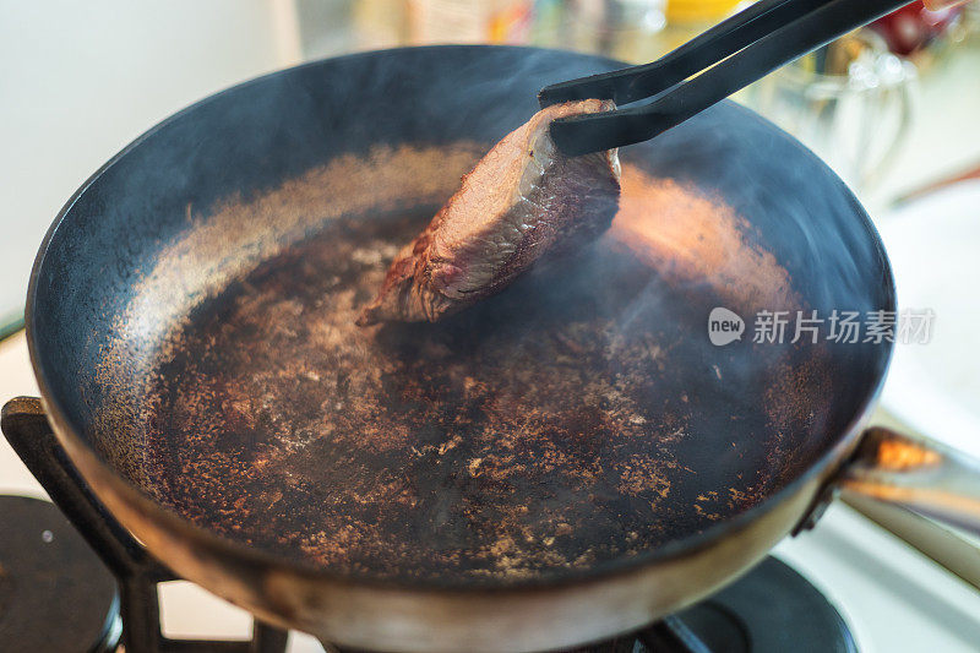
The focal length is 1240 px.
**Question:** Longest visible extent of the pan rim? No need to be exact. Say it as you would aloud.
**Answer:** Twenty-four centimetres.

